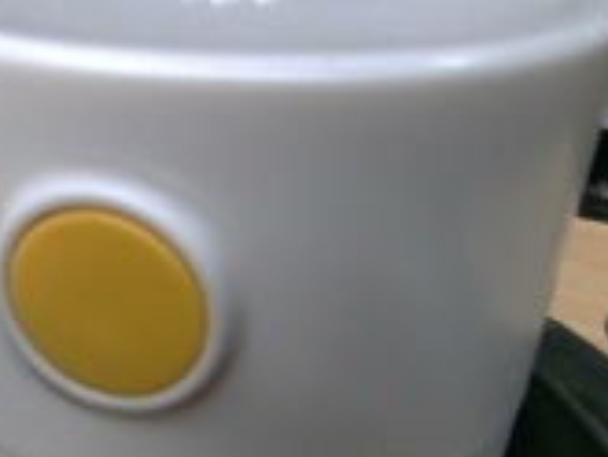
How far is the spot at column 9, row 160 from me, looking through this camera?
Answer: About 4.2 cm.
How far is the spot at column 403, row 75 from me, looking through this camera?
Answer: About 4.1 cm.
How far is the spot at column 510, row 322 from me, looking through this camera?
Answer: About 5.6 cm.
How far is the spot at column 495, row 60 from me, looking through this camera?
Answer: About 4.4 cm.
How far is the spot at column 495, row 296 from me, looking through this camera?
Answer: About 5.3 cm.
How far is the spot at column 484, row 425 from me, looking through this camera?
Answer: About 6.1 cm.
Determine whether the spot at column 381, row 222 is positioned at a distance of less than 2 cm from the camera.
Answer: No.
